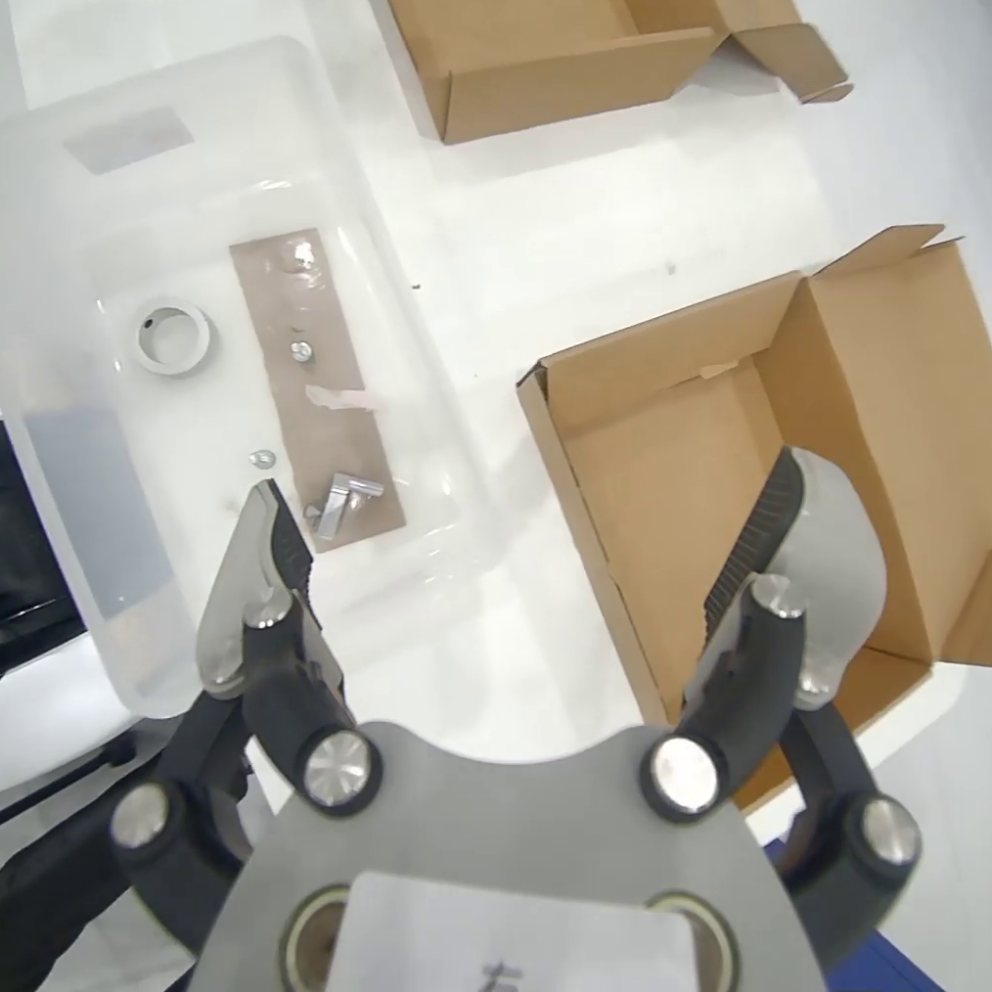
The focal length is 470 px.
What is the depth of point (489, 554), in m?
0.34
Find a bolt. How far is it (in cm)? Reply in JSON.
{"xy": [300, 353], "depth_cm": 31.4}
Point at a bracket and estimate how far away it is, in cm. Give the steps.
Position in the image: (337, 504)
Edges: (334, 538), (361, 478)
Apparent size = √((361 − 334)² + (538 − 478)²) = 66 px
Physical size ≈ 4.6 cm
Depth = focal length × physical size / apparent size = 470 × 4.6 / 66 = 32.8 cm
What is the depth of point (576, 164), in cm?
36.8
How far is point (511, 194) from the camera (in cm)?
35.4
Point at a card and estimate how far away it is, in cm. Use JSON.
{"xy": [322, 282], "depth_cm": 32.0}
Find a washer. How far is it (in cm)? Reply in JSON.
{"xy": [259, 457], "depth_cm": 30.5}
